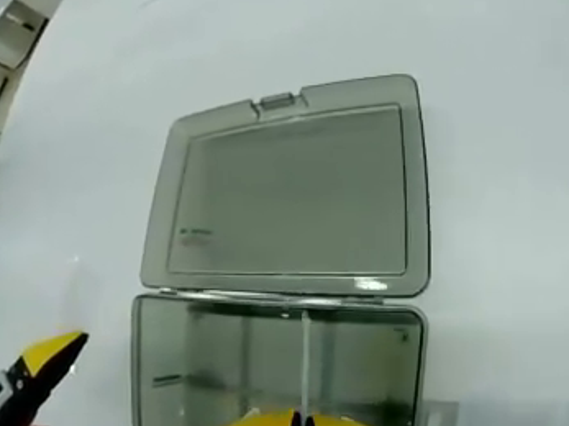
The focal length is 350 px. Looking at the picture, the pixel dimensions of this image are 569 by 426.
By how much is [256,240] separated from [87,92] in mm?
355

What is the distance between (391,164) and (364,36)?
0.119 m

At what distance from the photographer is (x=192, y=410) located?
0.669 ft

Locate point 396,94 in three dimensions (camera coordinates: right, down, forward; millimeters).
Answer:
(57, -64, 170)

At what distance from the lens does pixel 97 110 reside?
0.350m

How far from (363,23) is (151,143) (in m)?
0.197

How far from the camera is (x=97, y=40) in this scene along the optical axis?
0.422 meters

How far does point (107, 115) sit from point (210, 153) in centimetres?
20.1

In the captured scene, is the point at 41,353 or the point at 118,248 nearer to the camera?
the point at 41,353

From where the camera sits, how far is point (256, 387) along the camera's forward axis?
0.622ft

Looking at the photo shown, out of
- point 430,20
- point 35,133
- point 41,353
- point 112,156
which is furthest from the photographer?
point 35,133

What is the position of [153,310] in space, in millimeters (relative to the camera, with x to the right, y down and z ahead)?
(-80, 57, 193)

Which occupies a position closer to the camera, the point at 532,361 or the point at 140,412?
the point at 532,361

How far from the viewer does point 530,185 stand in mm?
154

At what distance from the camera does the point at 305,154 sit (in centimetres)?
18.8

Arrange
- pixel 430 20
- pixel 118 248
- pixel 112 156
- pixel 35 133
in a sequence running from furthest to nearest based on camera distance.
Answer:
pixel 35 133, pixel 112 156, pixel 118 248, pixel 430 20

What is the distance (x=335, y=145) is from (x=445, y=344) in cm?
12.0

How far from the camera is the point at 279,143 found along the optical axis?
197 millimetres

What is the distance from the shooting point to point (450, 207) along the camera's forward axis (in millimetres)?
172

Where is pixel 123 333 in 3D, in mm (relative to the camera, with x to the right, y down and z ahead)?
(-132, 93, 248)

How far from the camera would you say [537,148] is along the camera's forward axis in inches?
6.17

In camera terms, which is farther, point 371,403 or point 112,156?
point 112,156

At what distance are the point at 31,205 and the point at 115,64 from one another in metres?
0.213
